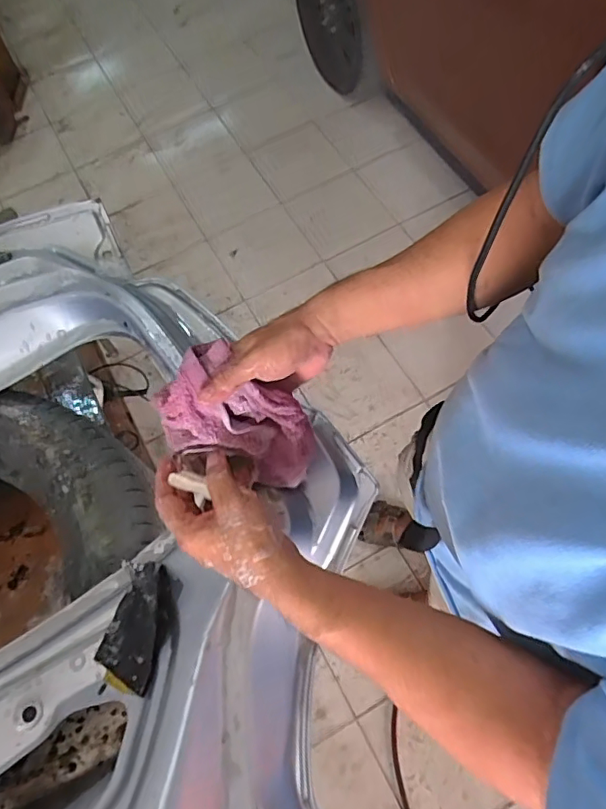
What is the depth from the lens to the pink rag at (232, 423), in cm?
52.1
